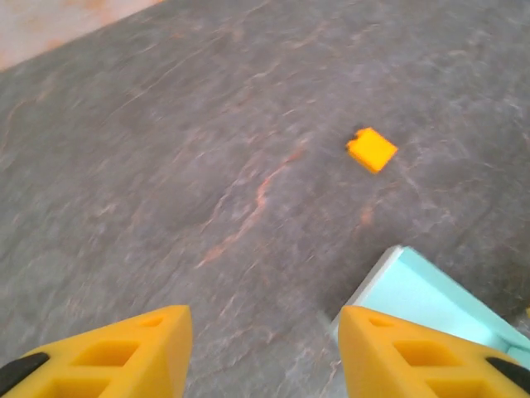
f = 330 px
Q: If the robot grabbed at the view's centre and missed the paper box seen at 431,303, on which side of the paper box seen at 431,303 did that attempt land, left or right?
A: left
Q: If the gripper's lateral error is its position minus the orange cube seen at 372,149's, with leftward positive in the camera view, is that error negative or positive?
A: positive
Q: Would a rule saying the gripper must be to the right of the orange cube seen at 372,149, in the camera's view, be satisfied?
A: no
